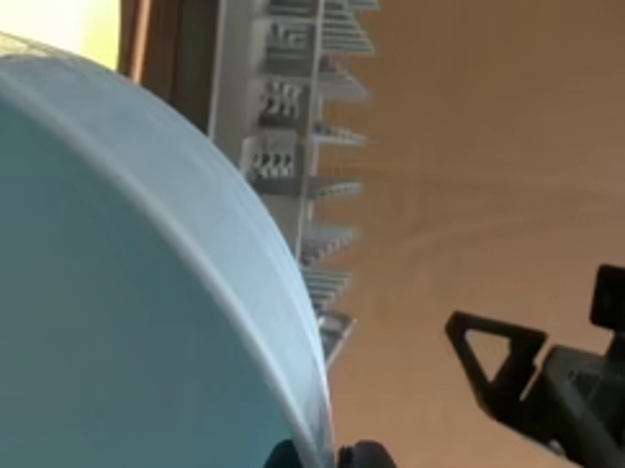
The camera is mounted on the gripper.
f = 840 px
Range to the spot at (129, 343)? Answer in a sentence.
It's 13.5cm away.
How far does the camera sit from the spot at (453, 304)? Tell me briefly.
108.9cm or so.
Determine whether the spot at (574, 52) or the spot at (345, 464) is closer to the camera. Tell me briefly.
Closer: the spot at (345, 464)
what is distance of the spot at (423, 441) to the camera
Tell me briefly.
111.0cm.
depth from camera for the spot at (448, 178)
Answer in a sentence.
Its depth is about 107.5cm.
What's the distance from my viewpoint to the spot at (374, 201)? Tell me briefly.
Depth: 109.0cm.
